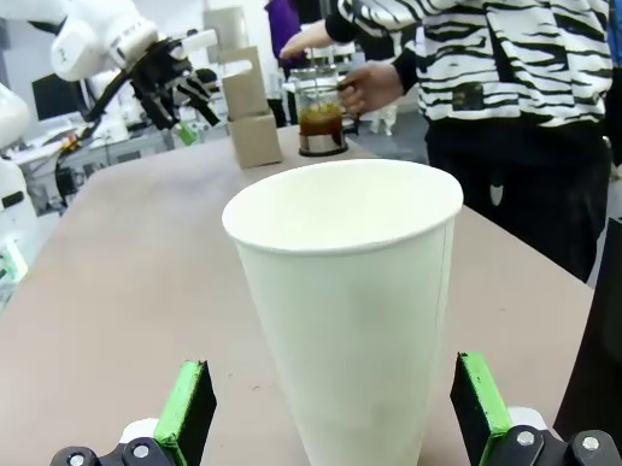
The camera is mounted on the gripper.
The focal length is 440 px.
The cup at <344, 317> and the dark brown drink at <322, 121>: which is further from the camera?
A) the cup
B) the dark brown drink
B) the dark brown drink
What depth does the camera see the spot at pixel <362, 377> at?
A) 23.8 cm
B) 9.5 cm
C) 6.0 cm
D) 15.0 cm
D) 15.0 cm
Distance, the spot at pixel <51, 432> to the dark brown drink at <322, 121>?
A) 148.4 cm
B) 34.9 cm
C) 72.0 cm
C) 72.0 cm
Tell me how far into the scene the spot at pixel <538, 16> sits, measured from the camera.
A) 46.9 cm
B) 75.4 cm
A) 46.9 cm
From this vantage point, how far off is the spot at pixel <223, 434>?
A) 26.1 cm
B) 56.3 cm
A) 26.1 cm
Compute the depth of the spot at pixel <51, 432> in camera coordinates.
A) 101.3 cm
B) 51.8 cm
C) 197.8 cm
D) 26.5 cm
D) 26.5 cm
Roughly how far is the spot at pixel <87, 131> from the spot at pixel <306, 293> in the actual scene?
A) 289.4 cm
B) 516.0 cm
A) 289.4 cm
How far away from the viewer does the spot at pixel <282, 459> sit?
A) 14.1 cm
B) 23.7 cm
B) 23.7 cm
